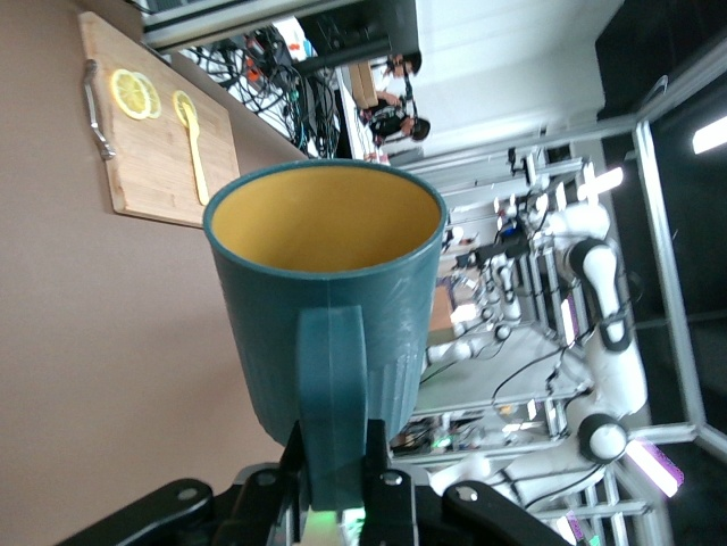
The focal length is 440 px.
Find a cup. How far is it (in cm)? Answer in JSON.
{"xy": [326, 245], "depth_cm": 18.5}
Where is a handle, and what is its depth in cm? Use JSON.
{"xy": [332, 347], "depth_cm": 11.3}
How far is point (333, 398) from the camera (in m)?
0.11
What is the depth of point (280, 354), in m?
0.14
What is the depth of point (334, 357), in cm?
11.1
